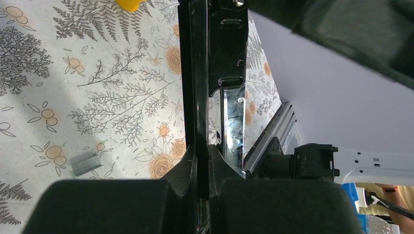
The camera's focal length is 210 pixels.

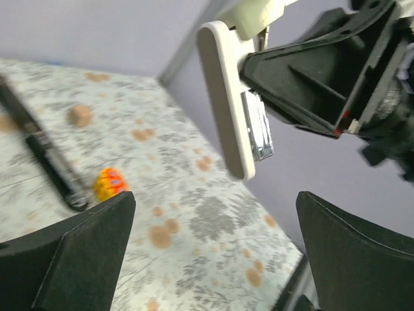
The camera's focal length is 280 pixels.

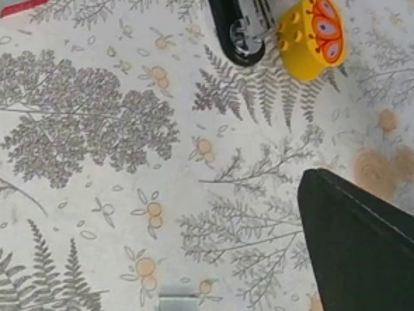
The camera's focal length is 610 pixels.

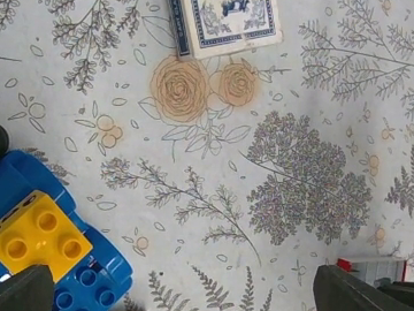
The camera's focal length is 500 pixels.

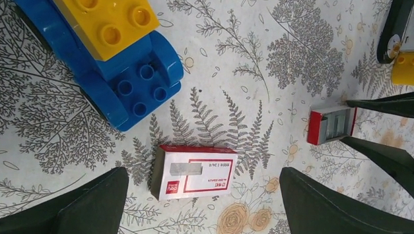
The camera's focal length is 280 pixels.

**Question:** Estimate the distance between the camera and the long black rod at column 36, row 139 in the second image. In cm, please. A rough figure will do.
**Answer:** 45 cm

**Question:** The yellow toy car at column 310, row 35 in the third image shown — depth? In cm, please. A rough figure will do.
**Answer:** 46 cm

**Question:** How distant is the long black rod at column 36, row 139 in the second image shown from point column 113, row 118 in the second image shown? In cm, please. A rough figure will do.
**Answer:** 21 cm

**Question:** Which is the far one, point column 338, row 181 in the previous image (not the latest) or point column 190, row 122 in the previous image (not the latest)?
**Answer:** point column 338, row 181 in the previous image (not the latest)

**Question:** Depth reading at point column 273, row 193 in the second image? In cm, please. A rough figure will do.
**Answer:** 83 cm

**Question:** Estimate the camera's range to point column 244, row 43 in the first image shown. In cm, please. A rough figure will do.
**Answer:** 10 cm

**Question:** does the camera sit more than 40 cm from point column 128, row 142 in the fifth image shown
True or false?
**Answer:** false

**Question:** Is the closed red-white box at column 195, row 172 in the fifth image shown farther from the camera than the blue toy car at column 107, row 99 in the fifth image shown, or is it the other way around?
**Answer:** the closed red-white box

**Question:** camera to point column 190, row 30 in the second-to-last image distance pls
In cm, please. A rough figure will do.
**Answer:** 28 cm

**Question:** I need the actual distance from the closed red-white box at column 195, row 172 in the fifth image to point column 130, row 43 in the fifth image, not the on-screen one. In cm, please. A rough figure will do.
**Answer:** 12 cm

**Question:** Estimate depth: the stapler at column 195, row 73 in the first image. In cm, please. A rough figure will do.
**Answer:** 10 cm

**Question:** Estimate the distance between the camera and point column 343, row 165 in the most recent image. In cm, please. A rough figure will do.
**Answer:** 37 cm

